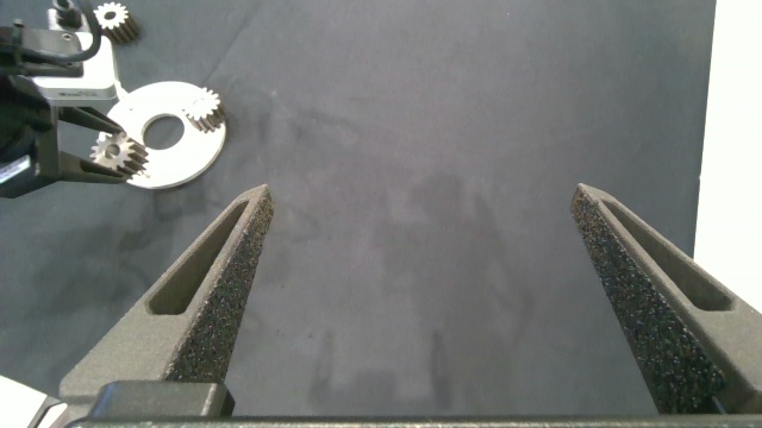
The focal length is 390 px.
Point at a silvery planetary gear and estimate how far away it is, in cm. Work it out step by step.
Pixel: (205, 112)
Endpoints: (193, 125), (219, 99)
Size in the image = sqrt((219 - 193)^2 + (125 - 99)^2) = 37 px
Real size ≈ 4.2 cm
Depth = focal length * real size / size in the image = 390 * 4.2 / 37 = 44.3 cm
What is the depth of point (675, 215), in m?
0.443
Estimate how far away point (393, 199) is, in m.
0.437
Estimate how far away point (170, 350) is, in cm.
6.9
